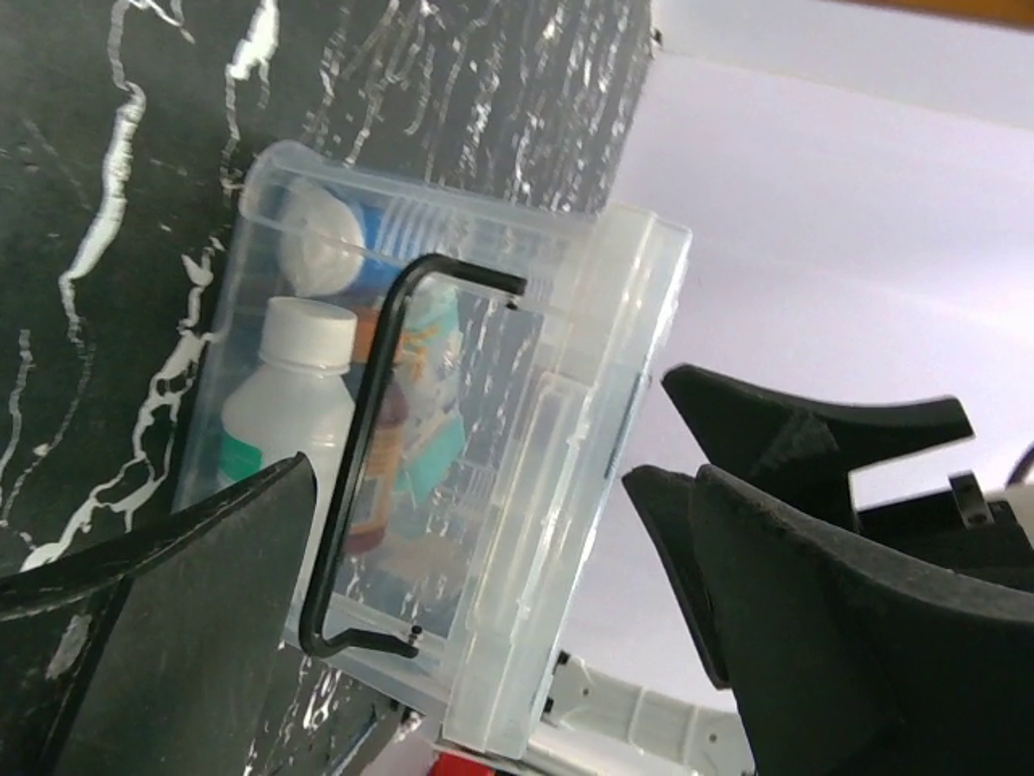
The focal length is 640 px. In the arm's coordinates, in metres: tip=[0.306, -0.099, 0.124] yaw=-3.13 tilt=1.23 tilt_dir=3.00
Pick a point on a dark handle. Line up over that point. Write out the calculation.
Dark handle: at (314, 642)
Where the gripper would land: (120, 344)
Gap right in the picture ≈ -0.046 m, ignoring height (the point only appears right of the landing spot because of the viewpoint)
Gap up in the picture ≈ -0.030 m
Picture right, in the arm's axes = (cos(yaw), sin(yaw)) = (cos(-3.13), sin(-3.13)) = (-1.000, -0.012)
Picture up, in the arm's axes = (-sin(yaw), cos(yaw)) = (0.012, -1.000)
Move = gap right × picture right + gap up × picture up = -0.046 × (-1.000, -0.012) + (-0.030) × (0.012, -1.000) = (0.046, 0.031) m
Target = tip + move = (0.306, -0.099) + (0.046, 0.031) = (0.352, -0.068) m
Length of the move = √(0.046² + 0.031²) = 0.055 m
Lined up to begin with (within 0.02 m)? 0.055 ≥ 0.02, so no
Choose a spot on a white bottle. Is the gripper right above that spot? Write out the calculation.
White bottle: at (296, 404)
Where the gripper would land: (120, 344)
Gap right in the picture ≈ 0.016 m
Gap up in the picture ≈ -0.036 m
Picture right, in the arm's axes = (cos(yaw), sin(yaw)) = (cos(-3.13), sin(-3.13)) = (-1.000, -0.012)
Picture up, in the arm's axes = (-sin(yaw), cos(yaw)) = (0.012, -1.000)
Move = gap right × picture right + gap up × picture up = 0.016 × (-1.000, -0.012) + (-0.036) × (0.012, -1.000) = (-0.016, 0.036) m
Target = tip + move = (0.306, -0.099) + (-0.016, 0.036) = (0.290, -0.063) m
Length of the move = √((-0.016)² + 0.036²) = 0.039 m
Lined up (within 0.02 m)? 0.039 ≥ 0.02, so no
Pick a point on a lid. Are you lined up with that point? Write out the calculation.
Lid: at (307, 332)
Where the gripper would land: (120, 344)
Gap right in the picture ≈ 0.034 m
Gap up in the picture ≈ -0.022 m
Picture right, in the arm's axes = (cos(yaw), sin(yaw)) = (cos(-3.13), sin(-3.13)) = (-1.000, -0.012)
Picture up, in the arm's axes = (-sin(yaw), cos(yaw)) = (0.012, -1.000)
Move = gap right × picture right + gap up × picture up = 0.034 × (-1.000, -0.012) + (-0.022) × (0.012, -1.000) = (-0.034, 0.022) m
Target = tip + move = (0.306, -0.099) + (-0.034, 0.022) = (0.272, -0.077) m
Length of the move = √((-0.034)² + 0.022²) = 0.040 m
Lined up (within 0.02 m)? 0.040 ≥ 0.02, so no
